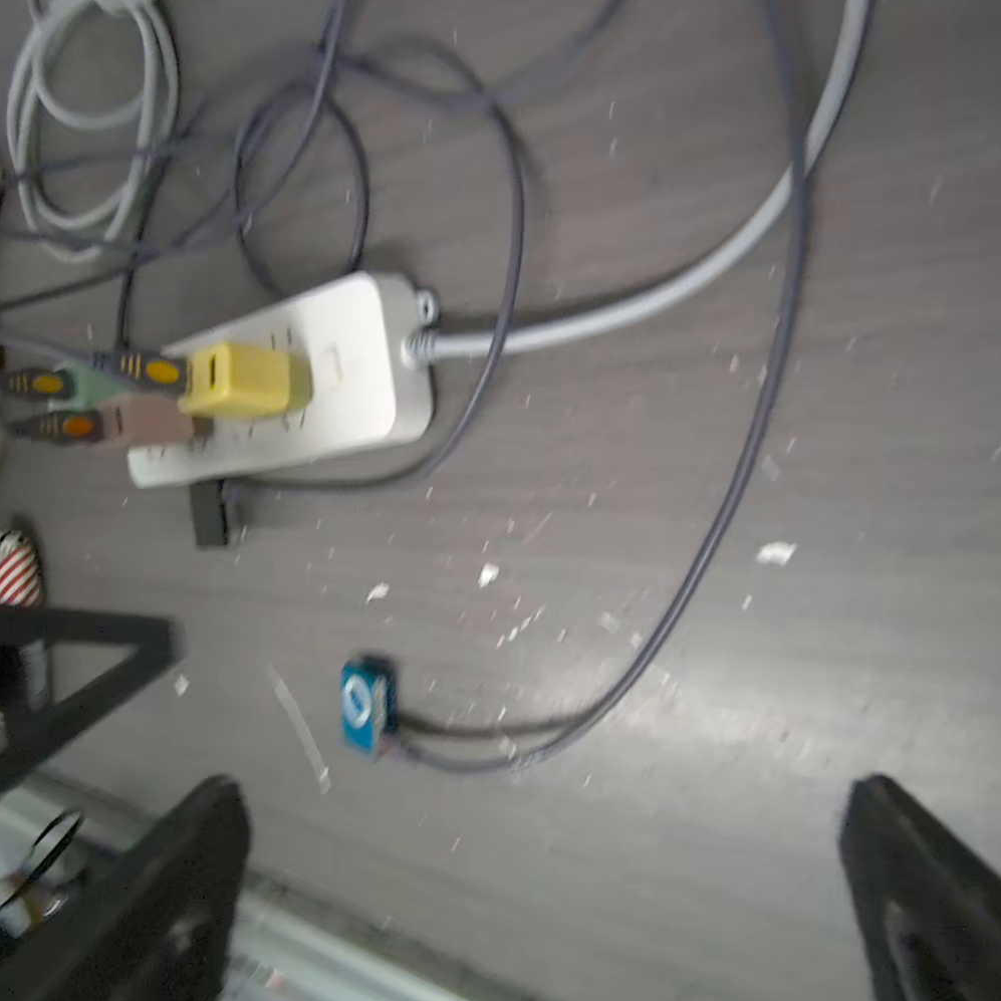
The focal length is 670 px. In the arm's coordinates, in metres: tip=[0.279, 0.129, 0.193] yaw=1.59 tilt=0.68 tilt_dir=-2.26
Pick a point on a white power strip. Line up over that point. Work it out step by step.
White power strip: at (348, 326)
Going straight down, the gripper lands at: (819, 554)
Gap right in the image ≈ -0.200 m
Gap up in the image ≈ 0.083 m
Image right, in the arm's axes = (cos(yaw), sin(yaw)) = (cos(1.59), sin(1.59)) = (-0.019, 1.000)
Image up, in the arm's axes = (-sin(yaw), cos(yaw)) = (-1.000, -0.019)
Move = gap right × image right + gap up × image up = -0.200 × (-0.019, 1.000) + 0.083 × (-1.000, -0.019) = (-0.079, -0.202) m
Goal = tip + move = (0.279, 0.129) + (-0.079, -0.202) = (0.200, -0.073) m
Length of the move = √((-0.079)² + (-0.202)²) = 0.217 m
Lined up to begin with (within 0.02 m)? 0.217 ≥ 0.02, so no
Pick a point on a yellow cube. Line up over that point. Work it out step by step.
Yellow cube: at (248, 381)
Going straight down, the gripper lands at: (819, 554)
Gap right in the image ≈ -0.225 m
Gap up in the image ≈ 0.058 m
Image right, in the arm's axes = (cos(yaw), sin(yaw)) = (cos(1.59), sin(1.59)) = (-0.019, 1.000)
Image up, in the arm's axes = (-sin(yaw), cos(yaw)) = (-1.000, -0.019)
Move = gap right × image right + gap up × image up = -0.225 × (-0.019, 1.000) + 0.058 × (-1.000, -0.019) = (-0.054, -0.226) m
Goal = tip + move = (0.279, 0.129) + (-0.054, -0.226) = (0.225, -0.097) m
Length of the move = √((-0.054)² + (-0.226)²) = 0.232 m
Lined up to begin with (within 0.02 m)? 0.232 ≥ 0.02, so no
